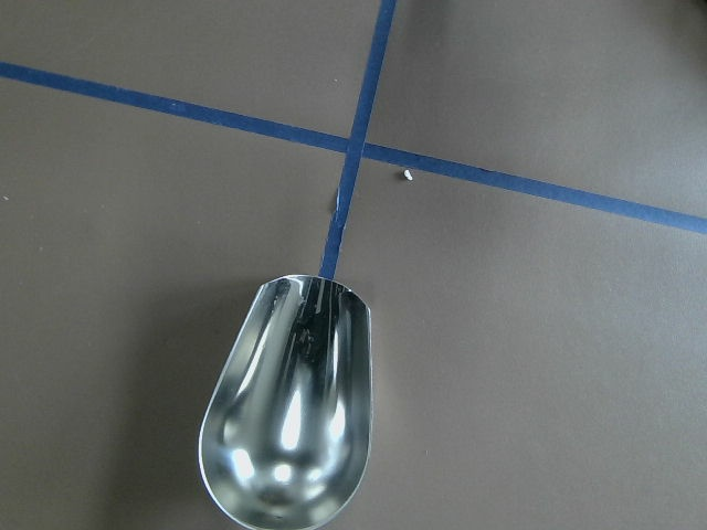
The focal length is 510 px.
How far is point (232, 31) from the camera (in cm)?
33.8
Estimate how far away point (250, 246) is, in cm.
33.3
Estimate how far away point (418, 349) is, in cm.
33.3
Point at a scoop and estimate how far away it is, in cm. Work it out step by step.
Position in the image: (285, 433)
Edge pixels: (210, 402), (370, 402)
Size in pixels = 370 - 210 = 160 px
Real size: about 9.6 cm
Distance from the camera = focal length * real size / size in pixels = 510 * 9.6 / 160 = 30.6 cm
